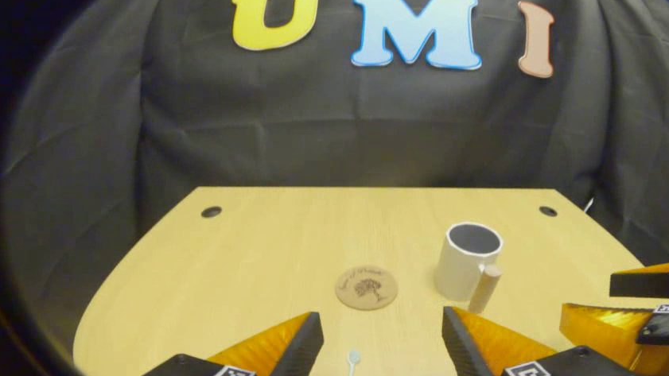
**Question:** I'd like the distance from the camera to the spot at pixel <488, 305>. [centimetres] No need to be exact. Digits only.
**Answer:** 28

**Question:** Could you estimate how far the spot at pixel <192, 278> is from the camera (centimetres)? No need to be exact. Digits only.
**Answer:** 37

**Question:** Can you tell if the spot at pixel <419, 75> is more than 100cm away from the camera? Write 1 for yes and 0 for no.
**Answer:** 0

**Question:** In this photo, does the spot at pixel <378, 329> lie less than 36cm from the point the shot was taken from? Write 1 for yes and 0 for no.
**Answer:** 1

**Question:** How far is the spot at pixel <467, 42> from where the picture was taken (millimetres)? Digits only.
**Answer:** 624

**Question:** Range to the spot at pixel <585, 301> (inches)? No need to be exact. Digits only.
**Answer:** 9

